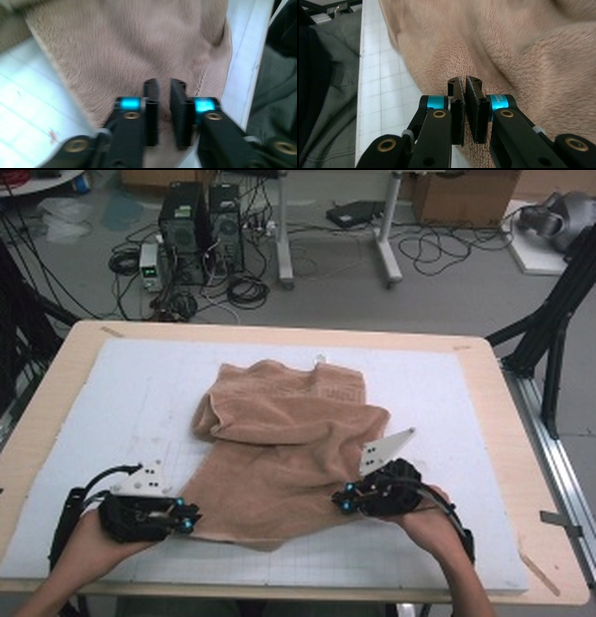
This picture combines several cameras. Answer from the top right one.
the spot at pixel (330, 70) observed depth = 29.9 cm
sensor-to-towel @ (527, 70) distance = 13.0 cm
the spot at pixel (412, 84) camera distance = 16.7 cm
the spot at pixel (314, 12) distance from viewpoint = 113.4 cm
